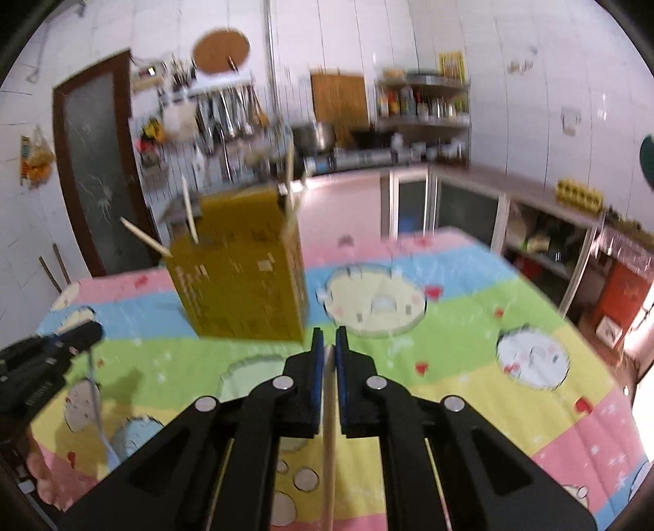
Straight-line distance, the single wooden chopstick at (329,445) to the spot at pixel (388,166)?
About 1.428 metres
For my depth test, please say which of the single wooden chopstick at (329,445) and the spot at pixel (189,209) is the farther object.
The spot at pixel (189,209)
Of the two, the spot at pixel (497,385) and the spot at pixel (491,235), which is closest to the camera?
The spot at pixel (497,385)
